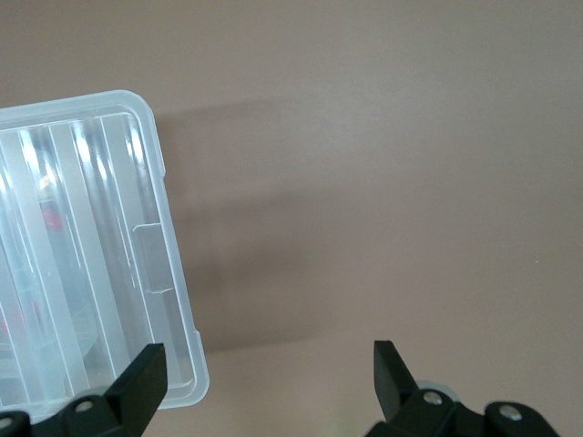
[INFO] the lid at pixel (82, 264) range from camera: 43.2 centimeters.
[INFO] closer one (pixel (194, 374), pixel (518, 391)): Pixel (194, 374).
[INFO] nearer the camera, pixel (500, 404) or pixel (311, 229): Pixel (500, 404).
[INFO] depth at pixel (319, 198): 58.5 centimeters.
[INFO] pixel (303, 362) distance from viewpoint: 63.7 centimeters.
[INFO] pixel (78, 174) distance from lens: 41.2 centimeters.
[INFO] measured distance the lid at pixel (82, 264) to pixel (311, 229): 33.6 centimeters.
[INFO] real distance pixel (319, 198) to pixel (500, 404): 49.5 centimeters.
